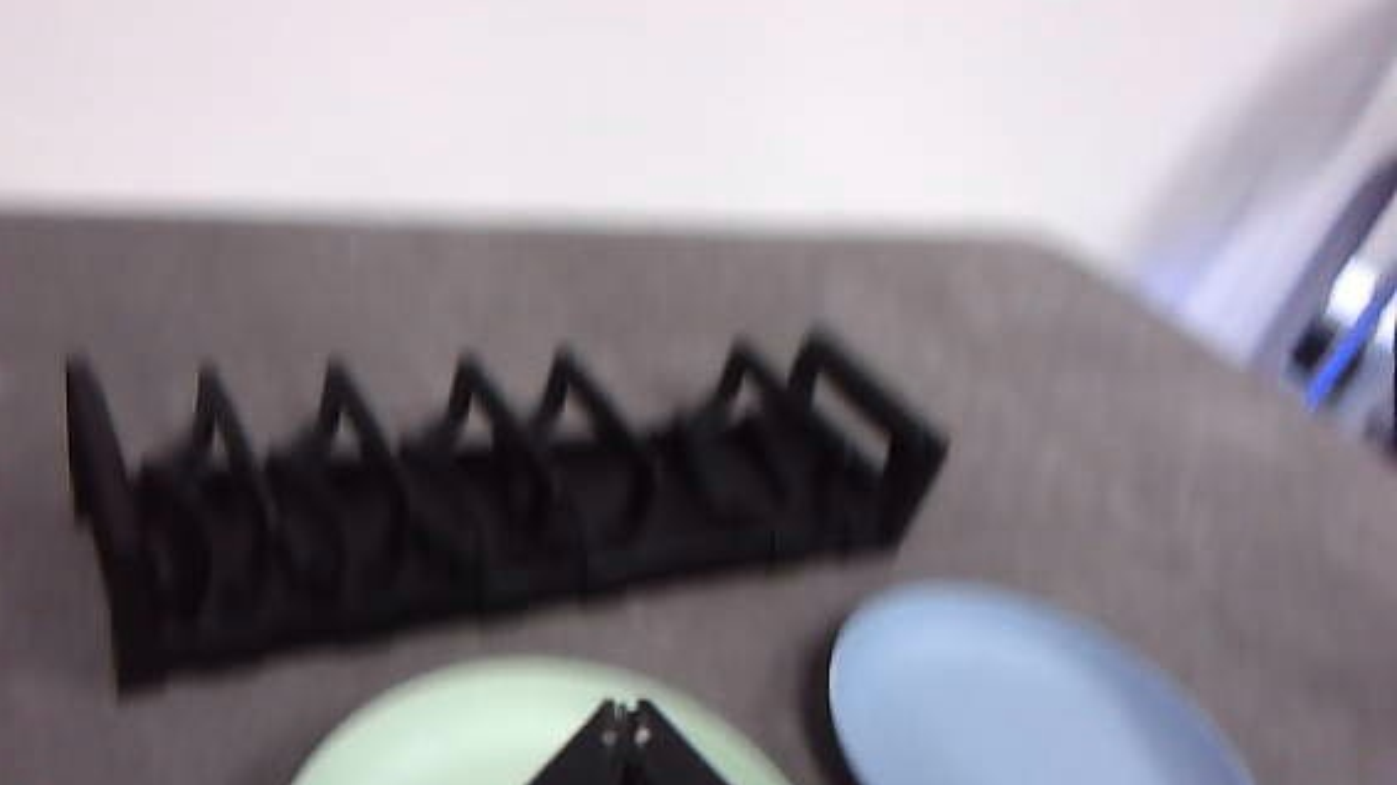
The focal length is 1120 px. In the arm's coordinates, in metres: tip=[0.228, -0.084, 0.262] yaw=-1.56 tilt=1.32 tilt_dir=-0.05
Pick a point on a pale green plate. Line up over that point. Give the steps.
Pale green plate: at (418, 771)
Where the gripper would land: below the image
Error right in the image ≈ -0.022 m
Error up in the image ≈ 0.194 m
Image right, in the arm's axes = (cos(yaw), sin(yaw)) = (cos(-1.56), sin(-1.56)) = (0.011, -1.000)
Image up, in the arm's axes = (-sin(yaw), cos(yaw)) = (1.000, 0.011)
Move = error right × image right + error up × image up = -0.022 × (0.011, -1.000) + 0.194 × (1.000, 0.011) = (0.194, 0.024) m
Goal = tip + move = (0.228, -0.084) + (0.194, 0.024) = (0.422, -0.060) m
Length of the move = √(0.194² + 0.024²) = 0.195 m
Lined up before moving (within 0.02 m)? 0.195 ≥ 0.02, so no
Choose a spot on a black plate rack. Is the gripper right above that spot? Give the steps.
Black plate rack: at (341, 536)
Where the gripper would land: below the image
Error right in the image ≈ -0.074 m
Error up in the image ≈ 0.298 m
Image right, in the arm's axes = (cos(yaw), sin(yaw)) = (cos(-1.56), sin(-1.56)) = (0.011, -1.000)
Image up, in the arm's axes = (-sin(yaw), cos(yaw)) = (1.000, 0.011)
Move = error right × image right + error up × image up = -0.074 × (0.011, -1.000) + 0.298 × (1.000, 0.011) = (0.297, 0.077) m
Goal = tip + move = (0.228, -0.084) + (0.297, 0.077) = (0.525, -0.007) m
Length of the move = √(0.297² + 0.077²) = 0.307 m
Lined up (within 0.02 m)? 0.307 ≥ 0.02, so no
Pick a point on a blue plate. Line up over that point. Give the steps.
Blue plate: at (1055, 776)
Where the gripper would land: below the image
Error right in the image ≈ 0.263 m
Error up in the image ≈ 0.259 m
Image right, in the arm's axes = (cos(yaw), sin(yaw)) = (cos(-1.56), sin(-1.56)) = (0.011, -1.000)
Image up, in the arm's axes = (-sin(yaw), cos(yaw)) = (1.000, 0.011)
Move = error right × image right + error up × image up = 0.263 × (0.011, -1.000) + 0.259 × (1.000, 0.011) = (0.262, -0.260) m
Goal = tip + move = (0.228, -0.084) + (0.262, -0.260) = (0.490, -0.344) m
Length of the move = √(0.262² + (-0.260)²) = 0.369 m
Lined up before moving (within 0.02 m)? 0.369 ≥ 0.02, so no
